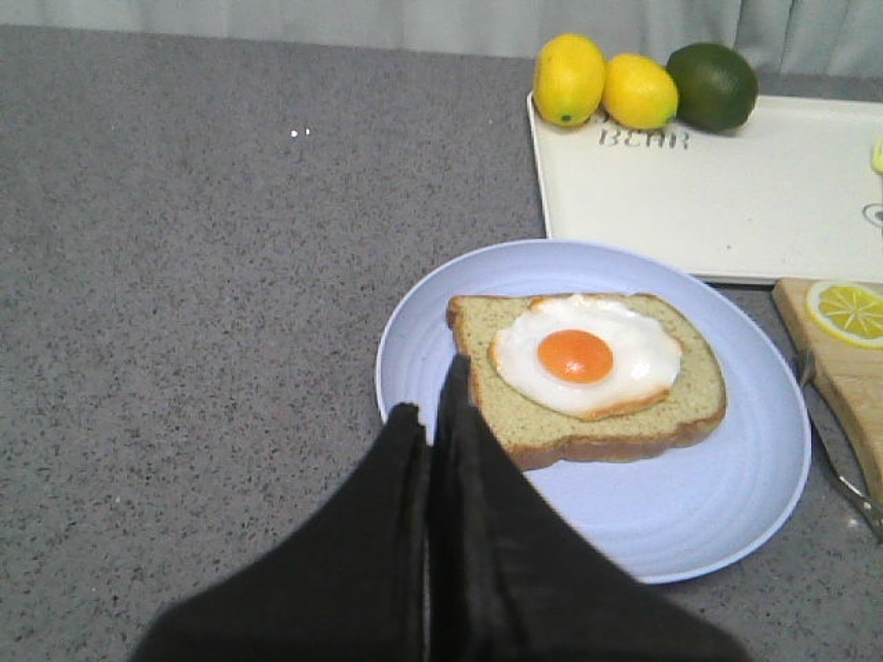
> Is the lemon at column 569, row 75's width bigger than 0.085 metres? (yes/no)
No
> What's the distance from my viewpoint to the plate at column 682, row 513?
Around 0.340 metres.
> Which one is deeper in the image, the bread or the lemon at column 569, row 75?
The lemon is more distant.
